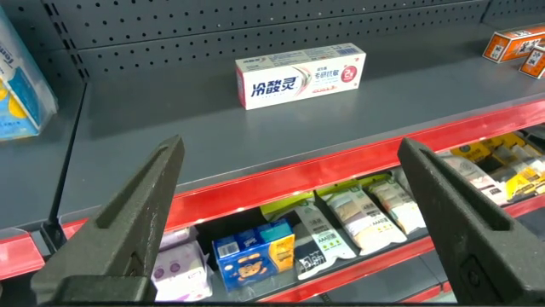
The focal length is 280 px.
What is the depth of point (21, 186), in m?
0.32
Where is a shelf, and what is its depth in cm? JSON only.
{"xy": [213, 136], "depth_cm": 37.3}
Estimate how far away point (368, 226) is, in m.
0.72
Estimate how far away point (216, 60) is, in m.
0.54
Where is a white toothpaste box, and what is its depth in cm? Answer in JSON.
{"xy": [300, 76], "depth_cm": 40.6}
